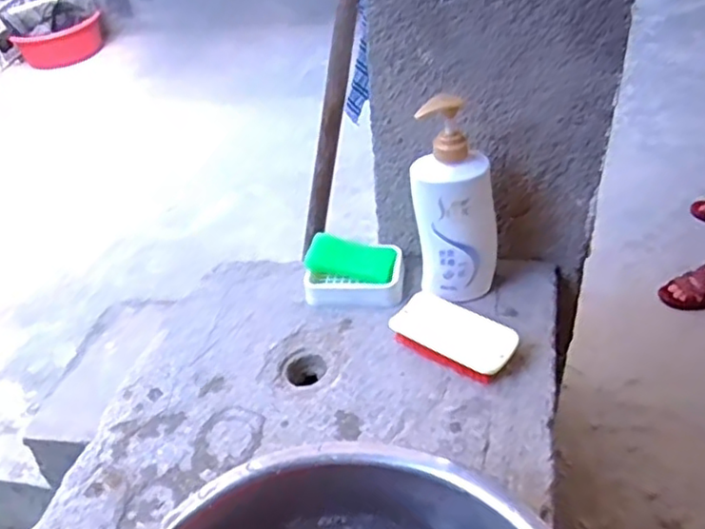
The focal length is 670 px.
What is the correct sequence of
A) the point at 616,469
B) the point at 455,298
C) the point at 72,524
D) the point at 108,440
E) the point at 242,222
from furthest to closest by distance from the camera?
the point at 242,222
the point at 616,469
the point at 455,298
the point at 108,440
the point at 72,524

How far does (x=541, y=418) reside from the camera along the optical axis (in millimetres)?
662

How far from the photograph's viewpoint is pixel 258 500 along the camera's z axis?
530mm

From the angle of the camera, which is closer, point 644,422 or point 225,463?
point 225,463

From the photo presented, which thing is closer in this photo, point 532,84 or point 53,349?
point 532,84

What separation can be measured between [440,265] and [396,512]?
1.002ft

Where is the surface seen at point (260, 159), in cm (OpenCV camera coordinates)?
(-31.5, -35.9, 225.8)

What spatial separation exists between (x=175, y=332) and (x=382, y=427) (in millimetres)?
302

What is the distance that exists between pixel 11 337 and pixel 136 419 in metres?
1.29

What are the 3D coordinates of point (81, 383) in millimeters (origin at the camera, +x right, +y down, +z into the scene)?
(-364, 160, 892)

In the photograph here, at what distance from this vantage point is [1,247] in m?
2.19

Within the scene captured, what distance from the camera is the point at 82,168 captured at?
2430mm

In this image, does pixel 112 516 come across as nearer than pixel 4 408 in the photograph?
Yes

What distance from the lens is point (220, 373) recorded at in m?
0.77

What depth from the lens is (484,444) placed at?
0.65 metres

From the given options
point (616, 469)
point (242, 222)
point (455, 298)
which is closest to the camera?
point (455, 298)

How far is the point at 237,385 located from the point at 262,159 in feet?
5.23

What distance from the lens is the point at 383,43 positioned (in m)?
0.69

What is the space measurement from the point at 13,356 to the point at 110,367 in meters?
1.05

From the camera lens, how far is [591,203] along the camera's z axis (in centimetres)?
77.5

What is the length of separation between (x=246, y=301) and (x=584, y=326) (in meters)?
1.06

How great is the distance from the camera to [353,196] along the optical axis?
1938 millimetres

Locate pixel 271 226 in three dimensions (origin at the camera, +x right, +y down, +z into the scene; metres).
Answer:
(-0.235, -0.109, 1.924)
